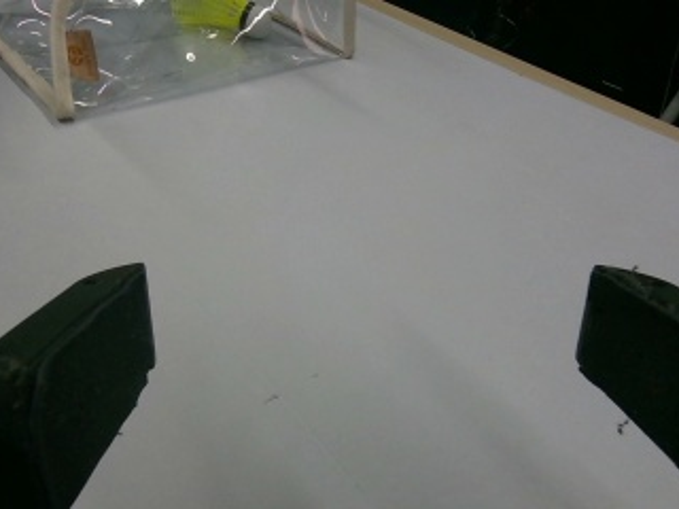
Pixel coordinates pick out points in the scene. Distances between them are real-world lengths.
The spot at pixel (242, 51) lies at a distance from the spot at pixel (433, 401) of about 33 centimeters.
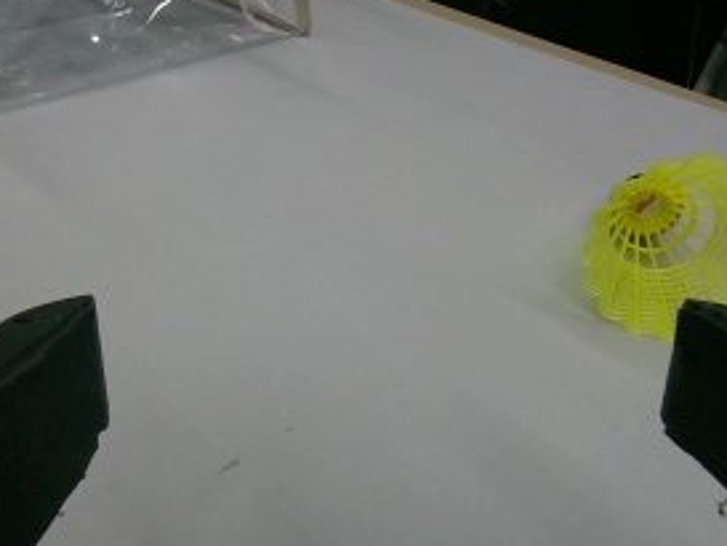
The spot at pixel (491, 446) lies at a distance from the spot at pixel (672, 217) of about 13 centimeters.
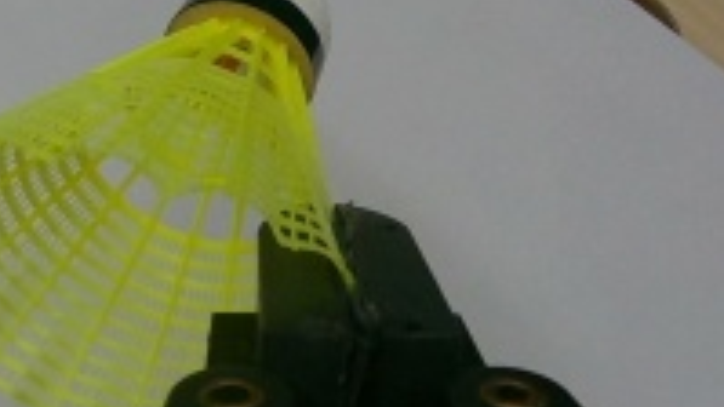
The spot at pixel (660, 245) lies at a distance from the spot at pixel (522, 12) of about 10 centimeters.
